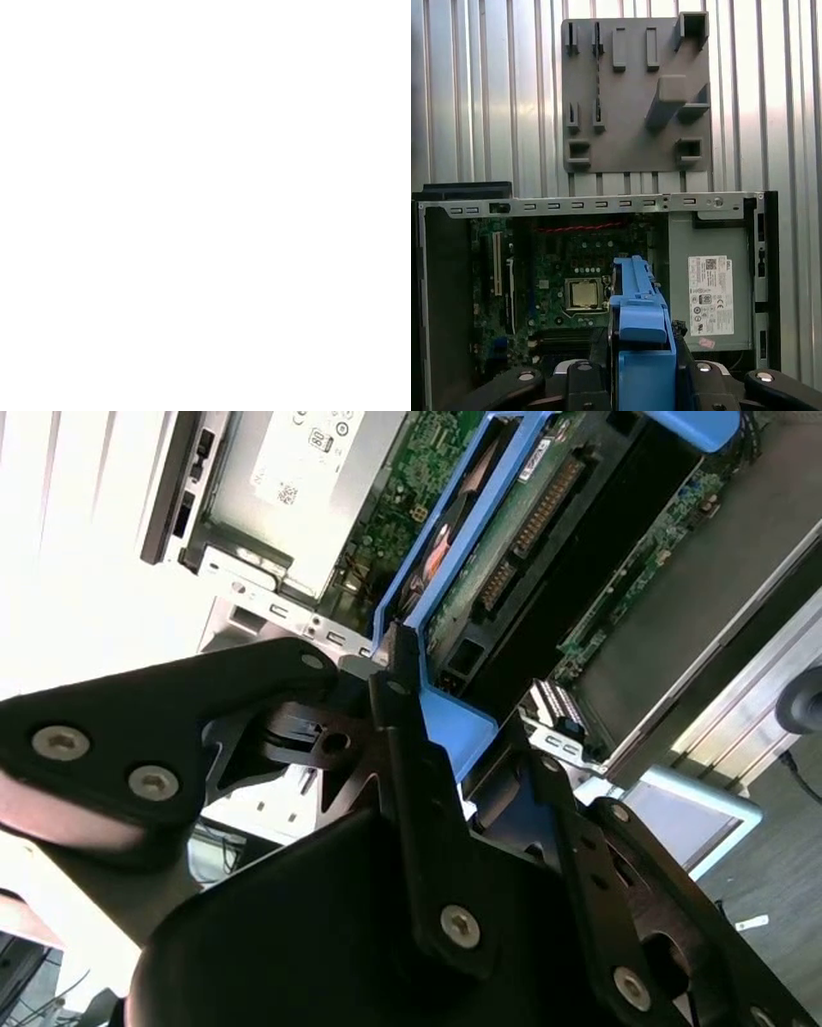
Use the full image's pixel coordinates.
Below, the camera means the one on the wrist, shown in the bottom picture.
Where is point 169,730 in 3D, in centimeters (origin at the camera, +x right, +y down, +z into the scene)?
(-3.6, 0.2, 7.5)

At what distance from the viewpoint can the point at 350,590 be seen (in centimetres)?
41.4

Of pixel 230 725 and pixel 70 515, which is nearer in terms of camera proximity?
pixel 230 725

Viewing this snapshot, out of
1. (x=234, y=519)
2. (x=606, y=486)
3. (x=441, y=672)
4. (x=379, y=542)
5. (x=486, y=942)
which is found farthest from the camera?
(x=379, y=542)

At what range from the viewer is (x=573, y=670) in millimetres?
495

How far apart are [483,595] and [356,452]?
18.9 centimetres

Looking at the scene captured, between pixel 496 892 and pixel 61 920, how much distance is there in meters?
0.06

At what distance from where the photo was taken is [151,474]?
0.42 meters

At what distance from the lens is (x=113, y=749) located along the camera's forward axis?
6.8 cm

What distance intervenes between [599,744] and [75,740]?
14.71 inches

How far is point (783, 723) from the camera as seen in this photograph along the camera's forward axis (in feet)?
1.78

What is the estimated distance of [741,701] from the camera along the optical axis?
532mm

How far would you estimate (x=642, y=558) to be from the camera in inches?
17.21

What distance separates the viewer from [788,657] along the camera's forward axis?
1.657ft

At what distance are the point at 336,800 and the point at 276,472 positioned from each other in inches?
9.43

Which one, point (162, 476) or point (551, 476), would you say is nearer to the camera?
point (551, 476)

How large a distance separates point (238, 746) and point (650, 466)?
4.21 inches

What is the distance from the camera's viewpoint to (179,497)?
0.909 feet

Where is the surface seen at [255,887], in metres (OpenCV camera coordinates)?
(-0.020, 0.022, 0.064)

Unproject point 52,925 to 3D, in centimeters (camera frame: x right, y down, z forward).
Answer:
(-4.9, 2.9, 6.9)

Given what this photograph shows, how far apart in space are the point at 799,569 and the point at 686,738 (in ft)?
0.96

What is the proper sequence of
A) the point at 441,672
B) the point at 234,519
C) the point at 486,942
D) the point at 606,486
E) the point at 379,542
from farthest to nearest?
the point at 379,542, the point at 234,519, the point at 441,672, the point at 606,486, the point at 486,942

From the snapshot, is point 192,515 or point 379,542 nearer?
point 192,515
